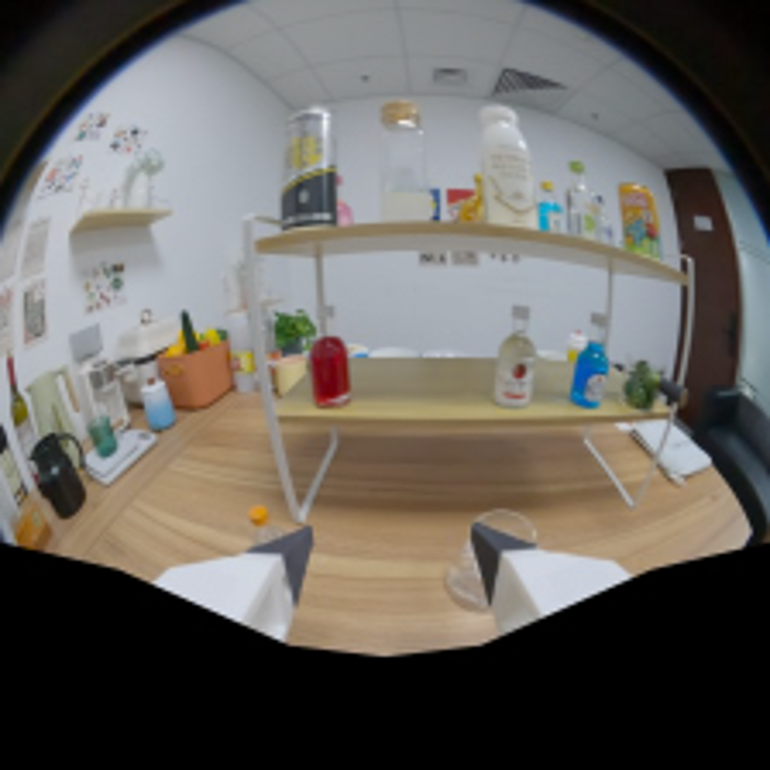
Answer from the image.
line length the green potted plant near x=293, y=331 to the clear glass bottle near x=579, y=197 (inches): 55
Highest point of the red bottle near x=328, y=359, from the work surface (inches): 9
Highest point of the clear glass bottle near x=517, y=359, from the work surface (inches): 10
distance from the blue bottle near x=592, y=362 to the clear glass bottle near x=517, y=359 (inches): 3
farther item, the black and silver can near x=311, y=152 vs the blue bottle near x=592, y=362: blue bottle
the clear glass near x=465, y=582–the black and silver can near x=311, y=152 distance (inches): 16
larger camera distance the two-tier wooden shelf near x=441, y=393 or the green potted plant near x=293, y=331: green potted plant
